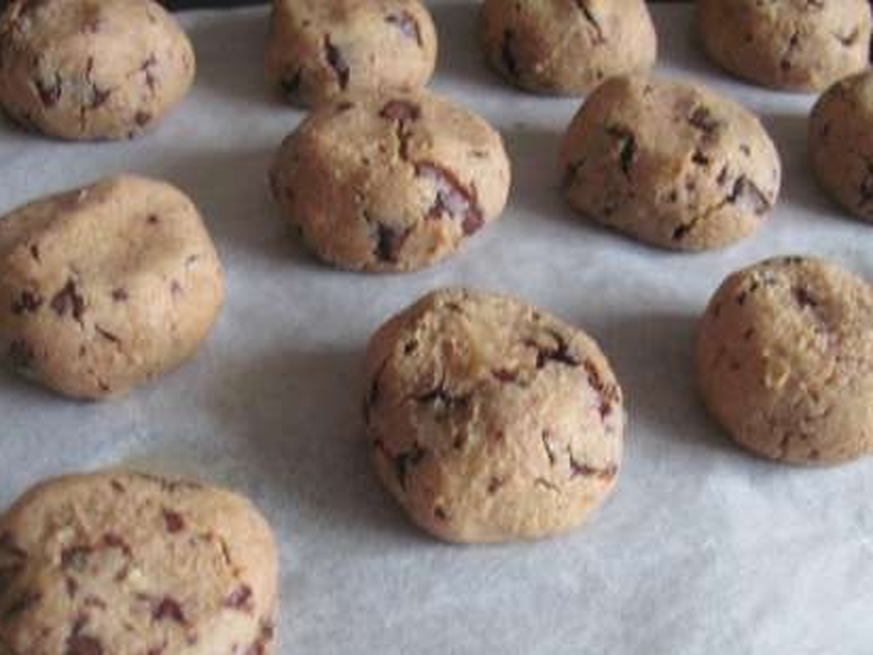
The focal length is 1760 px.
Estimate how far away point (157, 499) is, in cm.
23.9
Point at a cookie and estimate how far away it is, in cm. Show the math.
Pixel: (492, 418)
Opposite edges: (376, 333), (602, 499)
Size in pixels = sqrt((602 - 376)**2 + (499 - 333)**2) = 280 px
Actual size ~ 4.1 cm
Depth = focal length * actual size / size in pixels = 1760 * 4.1 / 280 = 25.8 cm
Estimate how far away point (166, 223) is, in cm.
27.6
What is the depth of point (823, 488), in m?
0.272
